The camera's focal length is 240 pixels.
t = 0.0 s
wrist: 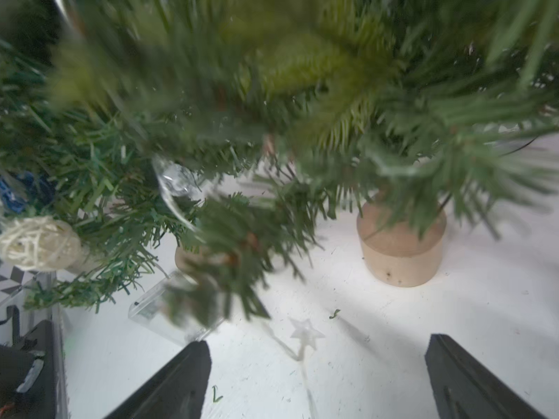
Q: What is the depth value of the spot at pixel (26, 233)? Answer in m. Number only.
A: 0.116
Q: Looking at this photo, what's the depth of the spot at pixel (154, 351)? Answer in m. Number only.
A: 0.266
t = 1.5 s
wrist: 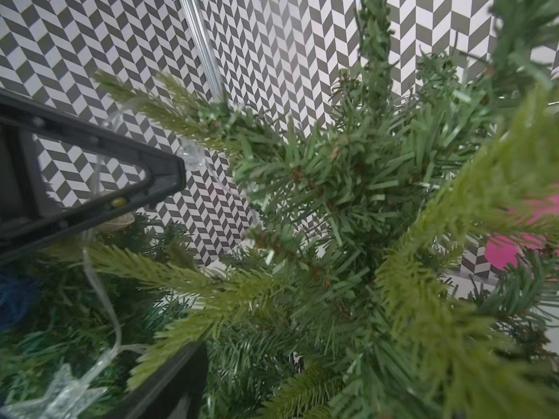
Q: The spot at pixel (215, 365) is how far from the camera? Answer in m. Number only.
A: 0.194
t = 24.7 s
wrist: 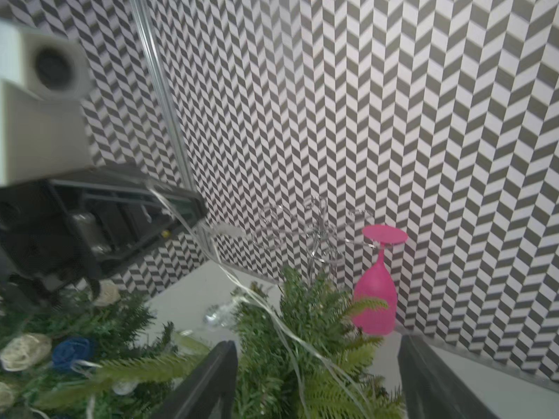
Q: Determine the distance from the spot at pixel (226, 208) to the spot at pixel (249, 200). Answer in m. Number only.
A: 0.122
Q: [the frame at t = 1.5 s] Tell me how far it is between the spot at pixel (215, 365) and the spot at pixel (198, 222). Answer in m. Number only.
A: 0.625
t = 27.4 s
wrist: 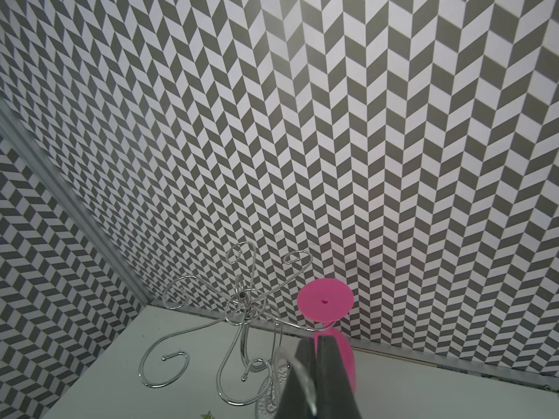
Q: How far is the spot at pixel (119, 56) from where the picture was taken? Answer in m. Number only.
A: 0.389
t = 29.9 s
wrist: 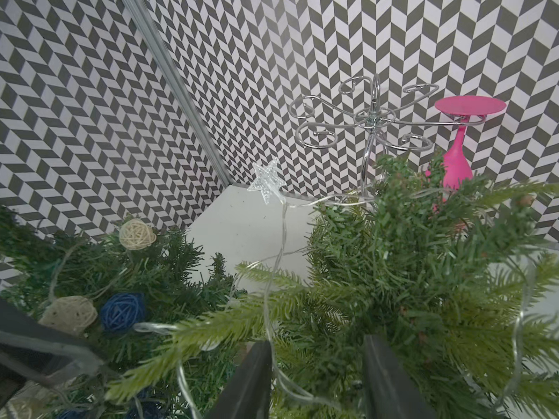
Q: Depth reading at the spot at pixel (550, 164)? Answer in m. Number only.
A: 0.375
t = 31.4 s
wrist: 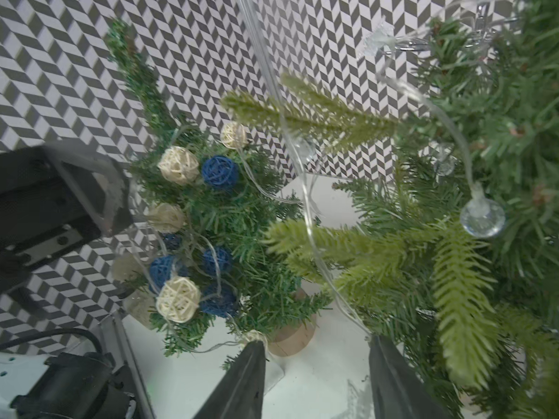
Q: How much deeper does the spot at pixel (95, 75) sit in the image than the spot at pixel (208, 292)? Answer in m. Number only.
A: 0.322
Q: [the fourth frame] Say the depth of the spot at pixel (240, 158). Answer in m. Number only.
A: 0.411
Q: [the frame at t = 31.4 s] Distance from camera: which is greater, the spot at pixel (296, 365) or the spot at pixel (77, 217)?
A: spot at pixel (296, 365)
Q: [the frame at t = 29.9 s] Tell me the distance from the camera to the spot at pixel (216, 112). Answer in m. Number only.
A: 0.727
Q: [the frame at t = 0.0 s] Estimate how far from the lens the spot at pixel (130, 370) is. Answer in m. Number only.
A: 0.260
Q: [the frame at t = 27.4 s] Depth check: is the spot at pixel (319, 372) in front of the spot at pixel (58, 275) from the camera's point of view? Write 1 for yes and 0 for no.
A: 1
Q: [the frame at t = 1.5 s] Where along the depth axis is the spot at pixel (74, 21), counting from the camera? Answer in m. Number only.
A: 0.513
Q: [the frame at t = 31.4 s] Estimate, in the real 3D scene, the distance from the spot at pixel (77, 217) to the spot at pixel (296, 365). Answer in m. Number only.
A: 0.345
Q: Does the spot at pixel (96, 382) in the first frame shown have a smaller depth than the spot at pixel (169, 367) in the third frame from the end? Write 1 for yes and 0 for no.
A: 1
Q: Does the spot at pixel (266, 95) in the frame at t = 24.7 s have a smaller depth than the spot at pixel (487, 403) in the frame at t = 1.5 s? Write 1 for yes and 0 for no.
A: 0
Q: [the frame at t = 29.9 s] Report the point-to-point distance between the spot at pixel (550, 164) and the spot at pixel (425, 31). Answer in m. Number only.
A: 0.302
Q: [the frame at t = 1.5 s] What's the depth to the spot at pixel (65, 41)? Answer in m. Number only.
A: 0.511
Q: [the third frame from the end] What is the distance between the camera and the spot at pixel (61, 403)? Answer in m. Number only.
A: 0.600
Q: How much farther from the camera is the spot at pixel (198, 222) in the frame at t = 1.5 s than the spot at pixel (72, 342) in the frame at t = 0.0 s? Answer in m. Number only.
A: 0.460
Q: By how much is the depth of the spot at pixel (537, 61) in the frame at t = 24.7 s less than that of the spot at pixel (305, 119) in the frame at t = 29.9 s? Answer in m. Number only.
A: 0.279
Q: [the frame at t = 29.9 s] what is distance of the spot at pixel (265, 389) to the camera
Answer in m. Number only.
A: 0.082
